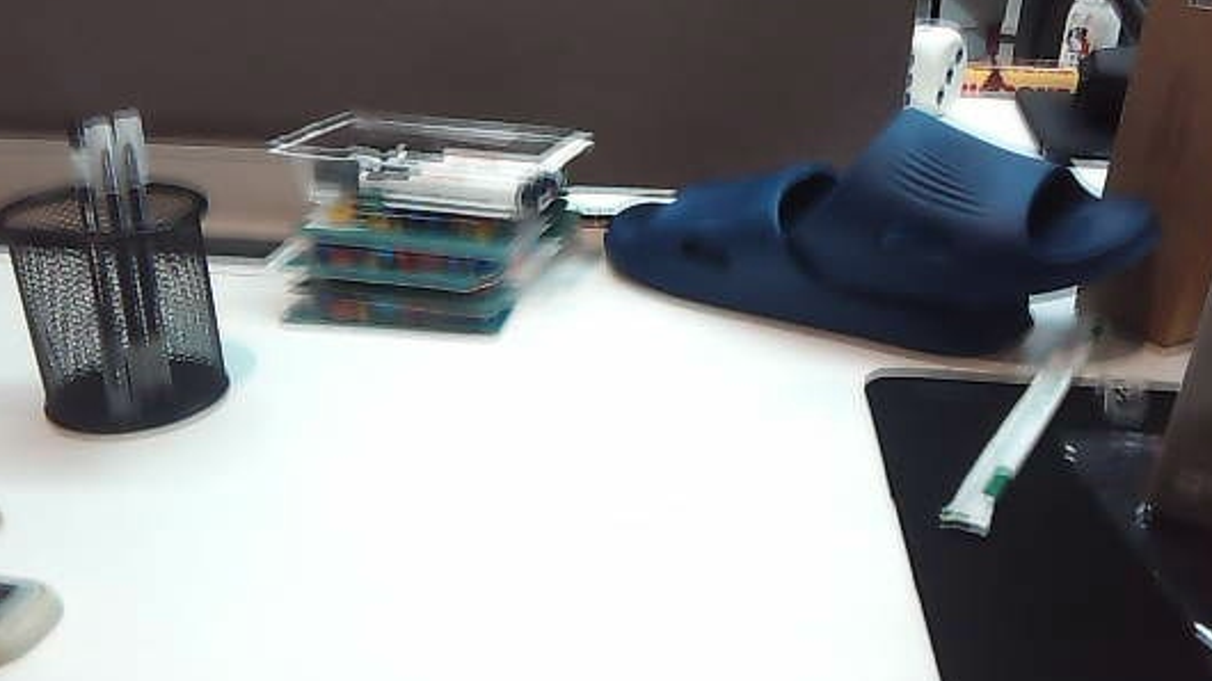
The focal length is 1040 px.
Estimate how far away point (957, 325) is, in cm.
56.1
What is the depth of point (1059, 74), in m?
1.203
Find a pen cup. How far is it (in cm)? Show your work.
Pixel: (117, 291)
Edges: (95, 197), (124, 431)
Apparent size = √((124 − 95)² + (431 − 197)²) = 236 px
True size ≈ 11.3 cm
Distance from the camera = focal length × true size / apparent size = 1040 × 11.3 / 236 = 49.8 cm
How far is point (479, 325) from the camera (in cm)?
59.8
